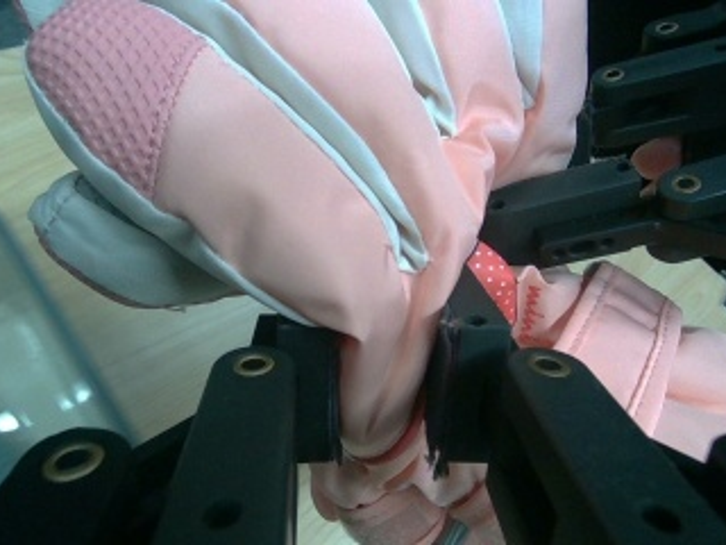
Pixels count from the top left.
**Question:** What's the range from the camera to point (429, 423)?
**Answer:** 8.6 cm

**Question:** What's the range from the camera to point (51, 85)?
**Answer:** 6.2 cm

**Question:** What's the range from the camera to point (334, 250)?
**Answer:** 7.4 cm

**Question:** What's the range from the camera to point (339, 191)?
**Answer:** 7.3 cm

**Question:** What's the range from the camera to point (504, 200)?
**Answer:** 9.5 cm

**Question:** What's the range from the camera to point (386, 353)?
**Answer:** 8.4 cm

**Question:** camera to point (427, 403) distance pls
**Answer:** 8.7 cm

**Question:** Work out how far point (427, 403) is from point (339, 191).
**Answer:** 4.0 cm

